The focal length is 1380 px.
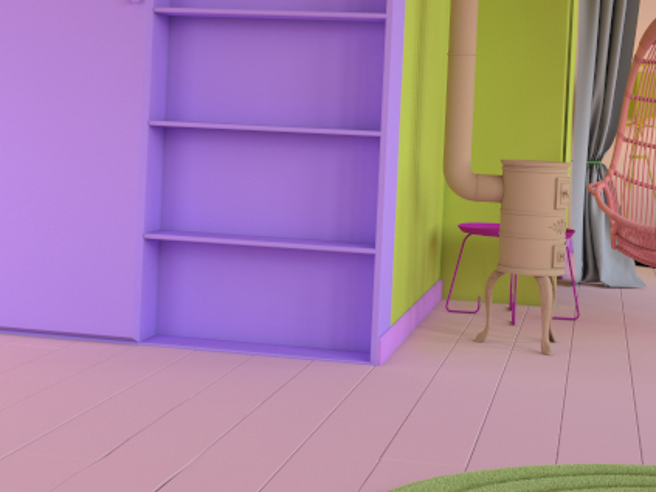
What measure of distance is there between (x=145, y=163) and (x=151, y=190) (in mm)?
140

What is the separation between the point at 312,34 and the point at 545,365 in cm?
168

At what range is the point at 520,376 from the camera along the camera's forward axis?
5.52m

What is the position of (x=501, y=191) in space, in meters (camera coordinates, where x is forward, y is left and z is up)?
(6.15, -0.77, 0.24)

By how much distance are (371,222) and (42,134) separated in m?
1.43

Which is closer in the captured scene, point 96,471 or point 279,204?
point 96,471

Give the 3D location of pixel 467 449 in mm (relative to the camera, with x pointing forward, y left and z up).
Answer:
(4264, -422, -612)

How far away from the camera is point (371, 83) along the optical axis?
5.71 m

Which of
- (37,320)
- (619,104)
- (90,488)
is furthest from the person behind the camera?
(619,104)

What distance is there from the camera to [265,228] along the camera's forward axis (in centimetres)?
585

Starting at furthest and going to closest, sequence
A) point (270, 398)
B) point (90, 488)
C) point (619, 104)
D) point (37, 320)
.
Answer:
point (619, 104) > point (37, 320) > point (270, 398) > point (90, 488)

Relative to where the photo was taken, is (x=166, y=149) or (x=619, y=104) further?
(x=619, y=104)

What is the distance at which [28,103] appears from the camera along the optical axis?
5734mm

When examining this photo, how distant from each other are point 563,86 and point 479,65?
466 millimetres

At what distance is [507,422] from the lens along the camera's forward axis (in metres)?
4.67

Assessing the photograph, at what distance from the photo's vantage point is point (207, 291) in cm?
592

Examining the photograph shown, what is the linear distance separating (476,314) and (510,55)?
57.3 inches

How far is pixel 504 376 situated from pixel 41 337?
6.35ft

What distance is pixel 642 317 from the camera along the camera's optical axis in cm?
737

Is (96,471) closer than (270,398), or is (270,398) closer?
(96,471)

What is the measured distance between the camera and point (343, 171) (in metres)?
5.76

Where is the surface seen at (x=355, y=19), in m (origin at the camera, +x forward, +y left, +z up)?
(5.57, -0.11, 0.92)

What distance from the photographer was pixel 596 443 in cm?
445
